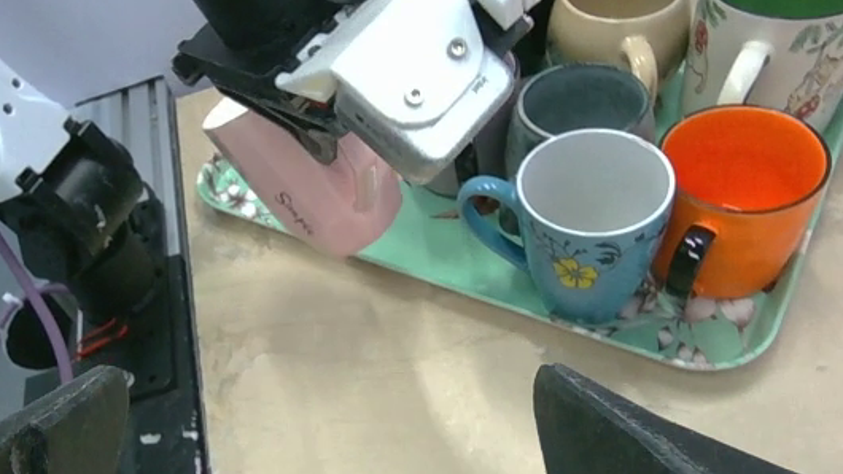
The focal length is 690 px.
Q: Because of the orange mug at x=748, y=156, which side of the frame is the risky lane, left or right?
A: Right
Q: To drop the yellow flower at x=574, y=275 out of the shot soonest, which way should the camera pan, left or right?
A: Left
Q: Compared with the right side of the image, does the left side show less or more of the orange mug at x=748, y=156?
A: Less
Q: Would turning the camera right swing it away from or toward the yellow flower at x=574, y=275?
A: Toward
